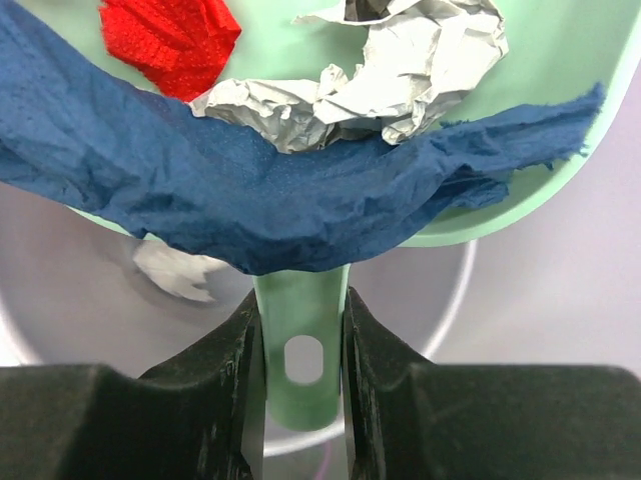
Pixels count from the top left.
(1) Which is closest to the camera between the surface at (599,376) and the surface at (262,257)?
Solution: The surface at (599,376).
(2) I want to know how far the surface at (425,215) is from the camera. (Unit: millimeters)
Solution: 104 millimetres.
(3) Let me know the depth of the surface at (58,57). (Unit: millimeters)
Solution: 85 millimetres.
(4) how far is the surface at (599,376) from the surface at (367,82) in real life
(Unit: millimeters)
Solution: 96 millimetres.
